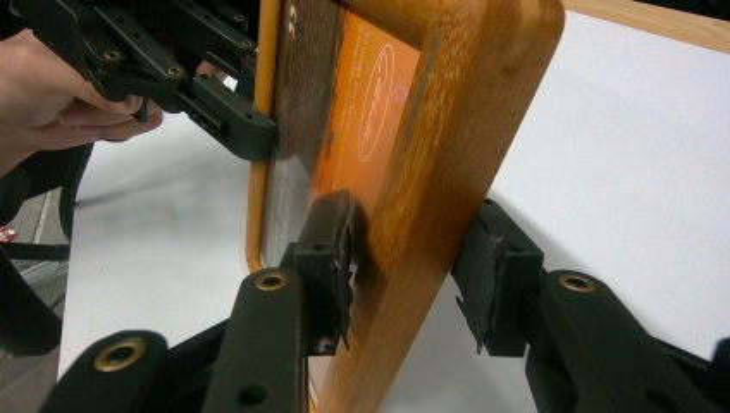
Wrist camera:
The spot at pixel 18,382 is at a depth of 27.1 centimeters.
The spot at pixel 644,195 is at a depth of 21.3 centimeters.
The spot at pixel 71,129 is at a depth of 21.8 centimeters.
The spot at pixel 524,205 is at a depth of 22.5 centimeters.
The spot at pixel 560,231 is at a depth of 20.8 centimeters.
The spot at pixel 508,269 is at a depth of 7.1 centimeters.
